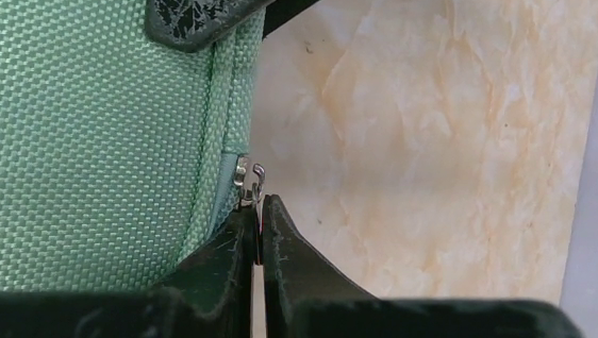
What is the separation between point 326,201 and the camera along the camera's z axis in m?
0.237

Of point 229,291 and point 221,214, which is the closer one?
point 229,291

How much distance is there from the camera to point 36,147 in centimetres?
10.3

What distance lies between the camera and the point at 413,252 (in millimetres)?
278

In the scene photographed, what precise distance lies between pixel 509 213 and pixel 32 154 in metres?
0.302

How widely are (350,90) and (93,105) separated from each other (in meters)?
0.149

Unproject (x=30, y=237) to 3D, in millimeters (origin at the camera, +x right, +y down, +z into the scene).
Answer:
(-64, 16, 106)

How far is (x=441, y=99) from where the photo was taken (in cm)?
27.0

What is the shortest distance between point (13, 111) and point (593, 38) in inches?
15.16

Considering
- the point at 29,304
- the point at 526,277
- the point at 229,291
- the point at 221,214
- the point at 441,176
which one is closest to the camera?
the point at 29,304

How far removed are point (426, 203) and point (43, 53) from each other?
0.741 ft

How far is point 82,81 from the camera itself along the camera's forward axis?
4.14 inches

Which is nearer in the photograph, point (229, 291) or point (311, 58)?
point (229, 291)

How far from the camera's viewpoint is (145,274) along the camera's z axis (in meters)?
0.119

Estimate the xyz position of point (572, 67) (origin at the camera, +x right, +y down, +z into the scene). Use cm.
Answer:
(19.7, -7.4, 33.8)

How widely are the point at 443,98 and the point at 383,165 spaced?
0.187 ft

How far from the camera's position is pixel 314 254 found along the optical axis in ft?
0.327

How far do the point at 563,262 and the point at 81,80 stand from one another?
0.383 meters

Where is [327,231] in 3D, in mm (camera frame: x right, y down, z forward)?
(14, 32, 240)

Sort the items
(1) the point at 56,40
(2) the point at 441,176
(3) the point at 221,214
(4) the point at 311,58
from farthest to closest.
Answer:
1. (2) the point at 441,176
2. (4) the point at 311,58
3. (3) the point at 221,214
4. (1) the point at 56,40

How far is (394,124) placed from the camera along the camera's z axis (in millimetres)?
253

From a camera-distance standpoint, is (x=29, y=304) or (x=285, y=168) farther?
(x=285, y=168)

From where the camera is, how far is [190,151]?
0.121 m
